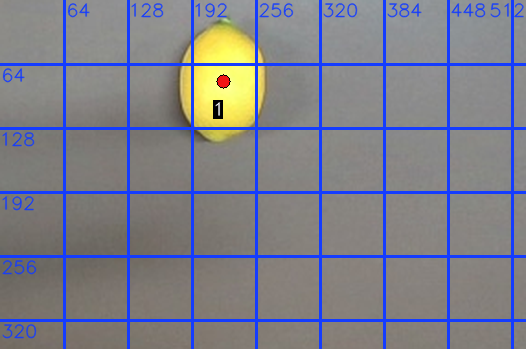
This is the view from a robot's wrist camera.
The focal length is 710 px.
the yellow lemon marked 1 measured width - 0.065 m
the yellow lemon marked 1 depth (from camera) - 0.513 m
